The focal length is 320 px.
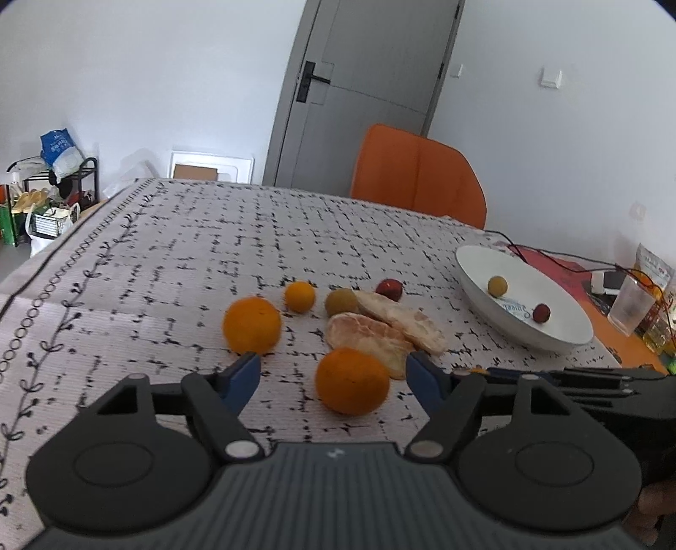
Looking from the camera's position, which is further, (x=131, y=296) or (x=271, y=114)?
(x=271, y=114)

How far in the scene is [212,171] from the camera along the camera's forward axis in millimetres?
1523

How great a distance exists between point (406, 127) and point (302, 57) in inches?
28.83

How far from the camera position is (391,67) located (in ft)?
4.723

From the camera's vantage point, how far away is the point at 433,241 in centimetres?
47.0

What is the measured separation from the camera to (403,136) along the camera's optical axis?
0.820m

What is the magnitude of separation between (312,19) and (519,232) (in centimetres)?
144.3

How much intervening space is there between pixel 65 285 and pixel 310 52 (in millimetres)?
1644

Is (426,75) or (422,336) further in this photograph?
(426,75)

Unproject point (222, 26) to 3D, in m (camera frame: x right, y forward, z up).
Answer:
(-0.574, 1.124, 1.306)

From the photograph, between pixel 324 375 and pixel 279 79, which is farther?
pixel 279 79

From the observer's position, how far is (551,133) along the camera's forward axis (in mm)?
875

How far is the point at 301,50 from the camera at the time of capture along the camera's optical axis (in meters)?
1.295

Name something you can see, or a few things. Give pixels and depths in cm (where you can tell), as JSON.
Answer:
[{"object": "red fruit", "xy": [388, 289], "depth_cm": 27.9}, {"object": "larger orange", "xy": [352, 380], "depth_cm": 16.3}, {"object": "orange chair", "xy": [416, 173], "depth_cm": 86.0}, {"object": "green-yellow fruit", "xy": [342, 301], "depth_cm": 24.5}, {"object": "plastic cup", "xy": [631, 304]}]

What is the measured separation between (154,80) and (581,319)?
1892 mm

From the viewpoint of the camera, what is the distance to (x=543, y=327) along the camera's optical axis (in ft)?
1.057

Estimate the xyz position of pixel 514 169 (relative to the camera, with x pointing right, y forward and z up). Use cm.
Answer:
(74.0, 108.4, 46.8)

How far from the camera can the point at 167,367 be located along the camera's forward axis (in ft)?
0.545
